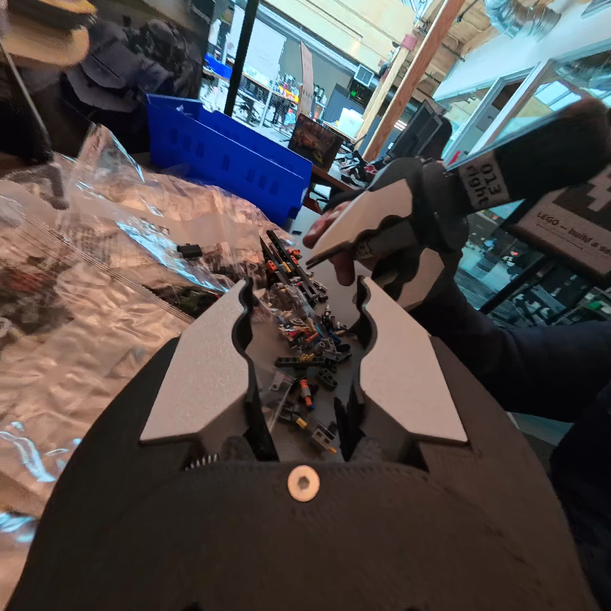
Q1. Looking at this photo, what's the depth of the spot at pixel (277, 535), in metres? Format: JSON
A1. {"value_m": 0.043}

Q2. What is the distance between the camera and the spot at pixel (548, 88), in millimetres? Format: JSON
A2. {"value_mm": 3373}

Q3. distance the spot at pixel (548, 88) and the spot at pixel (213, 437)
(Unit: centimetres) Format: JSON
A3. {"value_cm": 544.5}

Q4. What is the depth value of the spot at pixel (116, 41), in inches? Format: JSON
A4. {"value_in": 13.7}

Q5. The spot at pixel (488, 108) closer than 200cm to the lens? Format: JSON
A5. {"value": false}

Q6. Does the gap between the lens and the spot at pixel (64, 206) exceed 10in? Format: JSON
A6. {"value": false}

